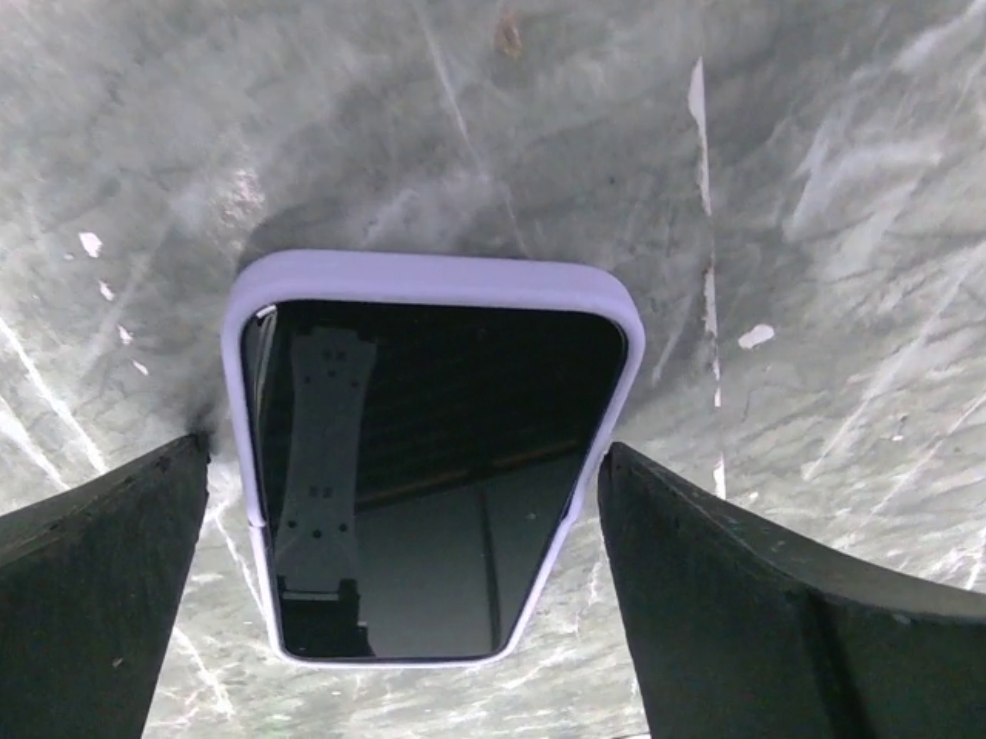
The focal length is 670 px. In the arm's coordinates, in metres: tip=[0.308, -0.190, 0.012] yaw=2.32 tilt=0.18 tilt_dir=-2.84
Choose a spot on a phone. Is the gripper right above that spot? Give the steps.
Phone: at (425, 478)
Going straight down, the gripper lands at: (402, 451)
Gap right in the image ≈ 0.004 m
Gap up in the image ≈ -0.001 m
Image right, in the arm's axes = (cos(yaw), sin(yaw)) = (cos(2.32), sin(2.32)) = (-0.681, 0.732)
Image up, in the arm's axes = (-sin(yaw), cos(yaw)) = (-0.732, -0.681)
Move = gap right · image right + gap up · image up = 0.004 · (-0.681, 0.732) + (-0.001) · (-0.732, -0.681) = (-0.002, 0.004) m
New position = tip + move = (0.308, -0.190) + (-0.002, 0.004) = (0.306, -0.186) m
Distance to move = √((-0.002)² + 0.004²) = 0.004 m
Lined up (within 0.02 m)? 0.004 < 0.02, so yes
